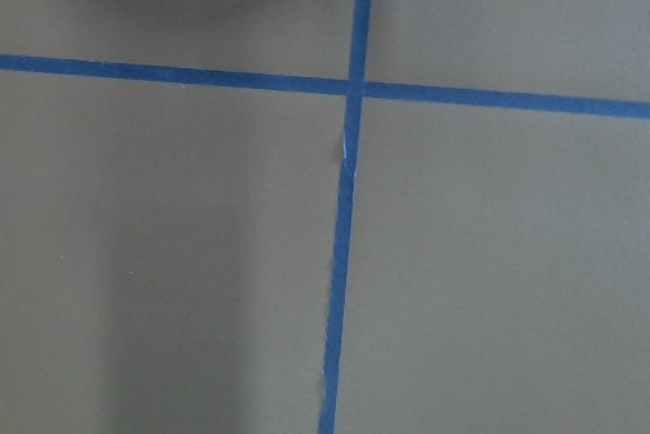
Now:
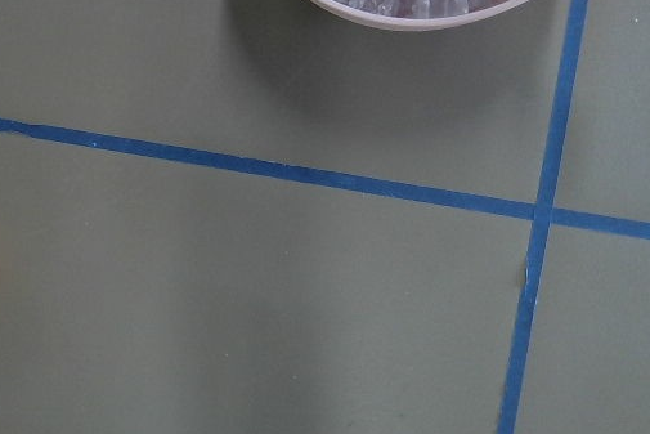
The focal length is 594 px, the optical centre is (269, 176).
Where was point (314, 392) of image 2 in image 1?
[151, 284]
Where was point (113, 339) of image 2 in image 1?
out of view
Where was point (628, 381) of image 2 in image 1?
[448, 243]
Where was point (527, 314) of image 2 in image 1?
[348, 188]
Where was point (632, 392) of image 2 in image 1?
[452, 252]
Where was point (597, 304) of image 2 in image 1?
[413, 171]
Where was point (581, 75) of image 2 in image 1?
out of view
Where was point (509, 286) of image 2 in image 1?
[329, 162]
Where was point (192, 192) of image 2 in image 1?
[15, 98]
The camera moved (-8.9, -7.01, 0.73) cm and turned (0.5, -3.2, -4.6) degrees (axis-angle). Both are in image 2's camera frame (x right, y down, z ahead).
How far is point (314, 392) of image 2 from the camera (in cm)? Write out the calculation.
Same point in image 1: (151, 284)
Lens distortion: small
Corrected for the turn = (151, 284) rotated by (-0.5, 3.2, 4.6) degrees = (177, 280)
Disparity in x = 177 - 314 = -137 px
Pixels from centre = 177 - 269 = -92 px
Depth = (focal length · move right - pixels from centre · move ahead) / disparity = (594 · (-8.9) - (-92) · 0.73) / (-137) = (-5286.6 - (-67.16)) / (-137) = -5219.44 / (-137) = 38.1 cm
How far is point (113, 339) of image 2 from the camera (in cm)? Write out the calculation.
Same point in image 1: out of view, so can't triangulate
Depth ≈ 39.5 cm
